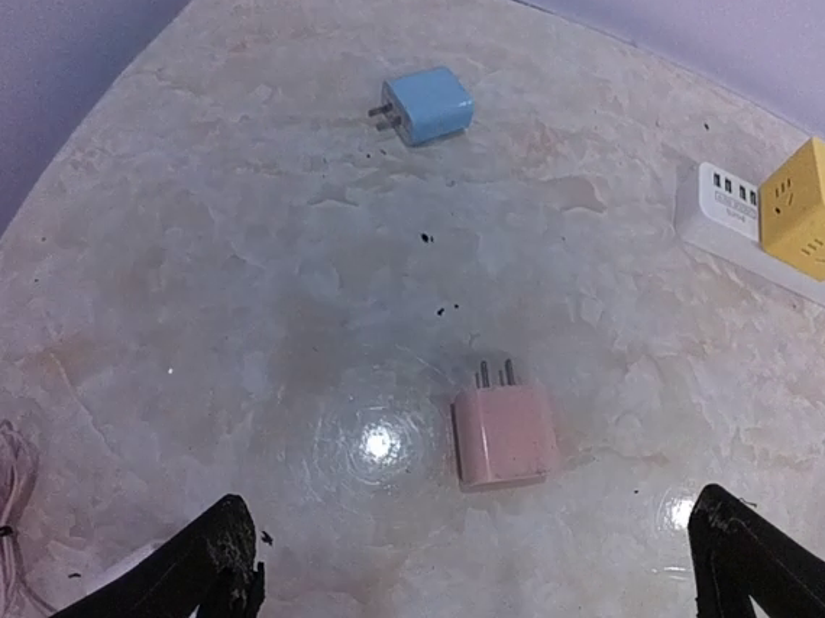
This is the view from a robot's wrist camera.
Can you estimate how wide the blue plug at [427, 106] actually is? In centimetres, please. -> About 5.3 centimetres across.
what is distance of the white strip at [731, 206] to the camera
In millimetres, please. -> It's roughly 299 millimetres from the lens.
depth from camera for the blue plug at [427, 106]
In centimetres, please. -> Approximately 29.0 centimetres.
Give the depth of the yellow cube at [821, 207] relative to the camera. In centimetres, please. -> The camera is 23.6 centimetres from the yellow cube at [821, 207].
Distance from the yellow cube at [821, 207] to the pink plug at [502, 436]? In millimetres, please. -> They're about 213 millimetres apart.
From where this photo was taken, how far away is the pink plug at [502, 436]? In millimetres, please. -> It's about 211 millimetres away.
